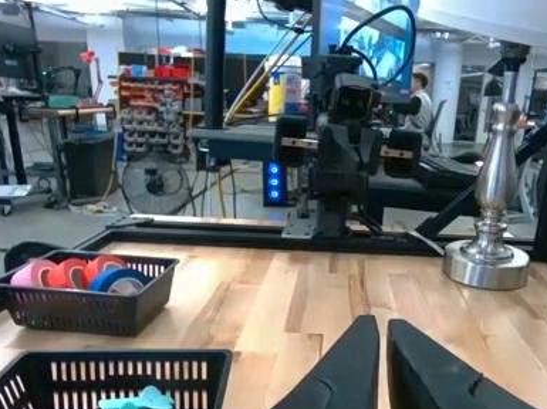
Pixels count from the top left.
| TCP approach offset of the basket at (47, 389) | 15 centimeters |
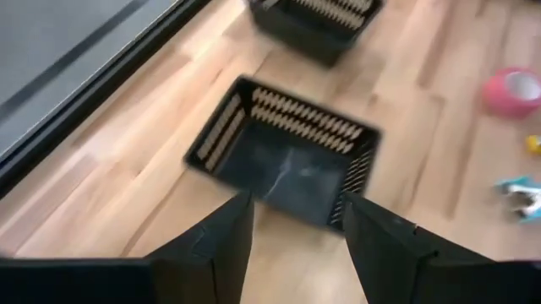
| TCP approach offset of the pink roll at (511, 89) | 25 centimeters |
